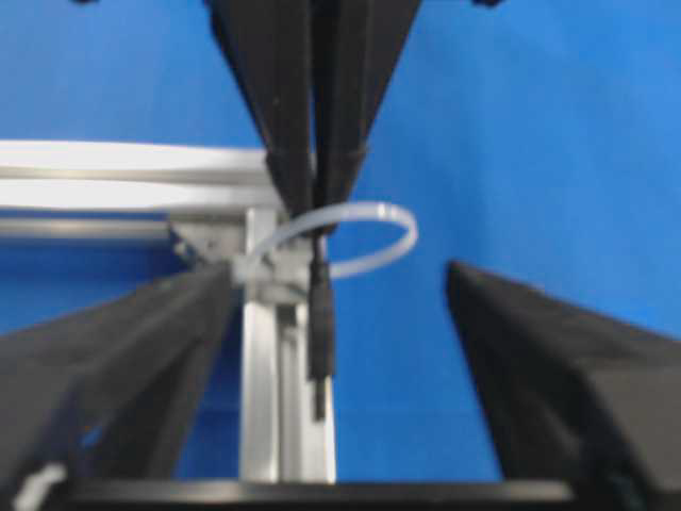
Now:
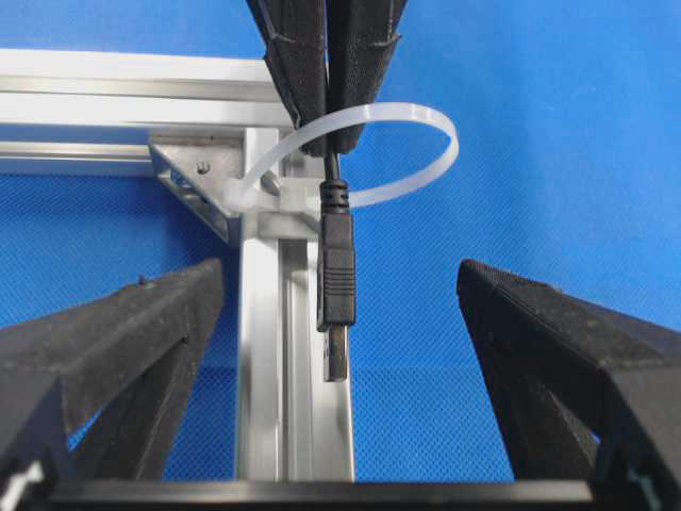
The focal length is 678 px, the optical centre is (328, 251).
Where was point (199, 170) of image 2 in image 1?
[208, 245]
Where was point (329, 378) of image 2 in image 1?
[316, 420]
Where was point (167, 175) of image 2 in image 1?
[181, 247]
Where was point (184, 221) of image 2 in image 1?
hidden
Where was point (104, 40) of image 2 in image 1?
[122, 128]
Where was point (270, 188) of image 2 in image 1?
[267, 261]
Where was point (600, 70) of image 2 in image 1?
[549, 151]
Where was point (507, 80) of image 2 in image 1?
[468, 160]
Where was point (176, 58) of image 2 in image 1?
[187, 148]
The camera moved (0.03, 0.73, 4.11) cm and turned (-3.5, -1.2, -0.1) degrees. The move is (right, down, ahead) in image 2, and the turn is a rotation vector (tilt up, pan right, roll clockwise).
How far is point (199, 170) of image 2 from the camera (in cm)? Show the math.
In image 1: (208, 245)
Lens distortion: small
With the camera's turn undone = (208, 245) rotated by (3.5, 1.2, 0.1) degrees = (222, 203)
Parallax in y = 203 - 170 = 33 px
Pixels from centre = 203 - 251 = -48 px
Depth = (focal length × move down - pixels from centre × move ahead) / parallax = (678 × 0.73 - (-48) × 4.11) / 33 = (494.94 - (-197.28)) / 33 = 692.22 / 33 = 21.0 cm
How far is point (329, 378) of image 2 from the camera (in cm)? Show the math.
In image 1: (316, 420)
Lens distortion: small
With the camera's turn undone = (316, 420) rotated by (3.5, 1.2, 0.1) degrees = (330, 377)
Parallax in x = 330 - 329 = 1 px, too small to triangulate
Depth by eye ≈ 16.4 cm
